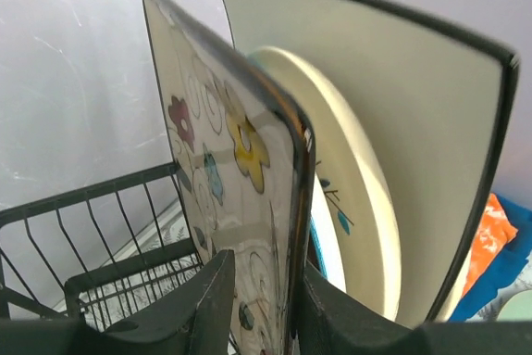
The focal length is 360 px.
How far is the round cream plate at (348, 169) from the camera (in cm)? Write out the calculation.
Actual size ~ 13.1 cm
Edge pixels: (290, 53), (396, 310)
Size in the image = sqrt((396 - 290)**2 + (310 - 53)**2) = 278 px
Distance from the camera = focal length * actual size / size in the image = 360 * 13.1 / 278 = 17.0 cm
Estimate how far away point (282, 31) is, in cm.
20.3
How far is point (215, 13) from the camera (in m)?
0.397
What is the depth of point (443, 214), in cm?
14.3
